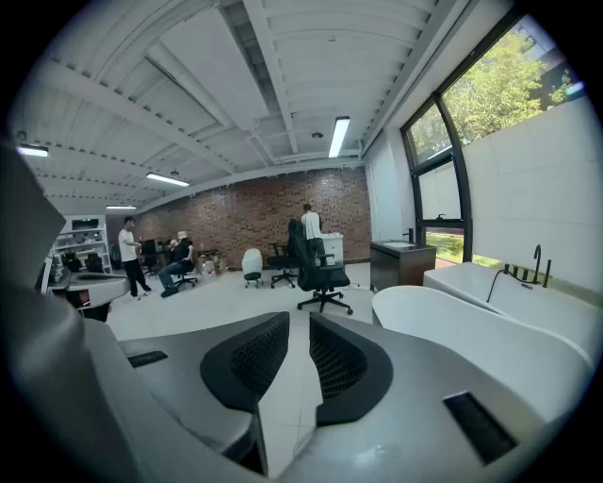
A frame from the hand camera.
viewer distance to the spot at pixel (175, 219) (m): 7.50
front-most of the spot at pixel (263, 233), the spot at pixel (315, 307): spot at pixel (315, 307)
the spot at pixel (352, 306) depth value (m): 3.21
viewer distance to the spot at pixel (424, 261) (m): 2.23
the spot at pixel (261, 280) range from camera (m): 5.63
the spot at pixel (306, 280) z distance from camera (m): 2.76
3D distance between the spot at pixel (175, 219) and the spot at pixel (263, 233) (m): 6.15
